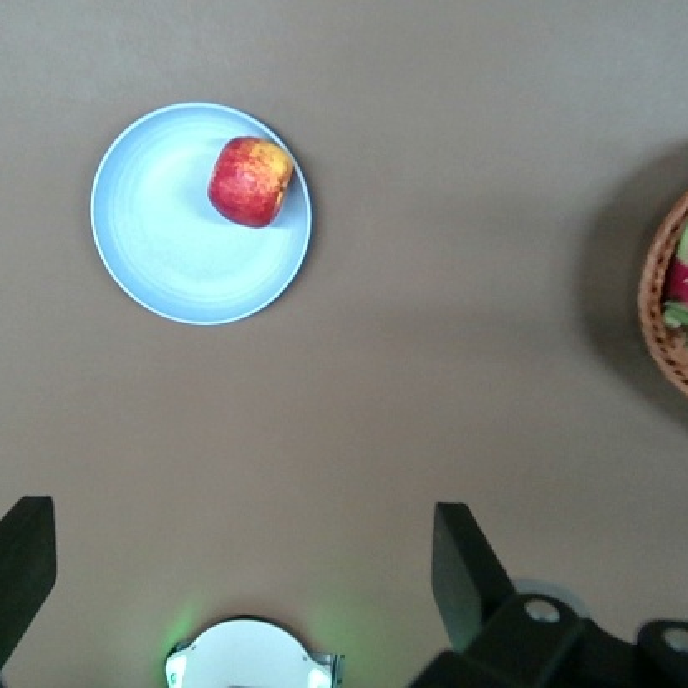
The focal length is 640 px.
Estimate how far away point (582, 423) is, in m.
0.634
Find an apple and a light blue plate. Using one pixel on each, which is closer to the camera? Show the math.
Apple: pixel (252, 166), depth ≈ 51.2 cm
Light blue plate: pixel (201, 269), depth ≈ 60.8 cm
Comparison: 51.2 < 60.8
Answer: apple
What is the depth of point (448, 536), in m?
0.135
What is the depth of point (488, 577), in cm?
11.8
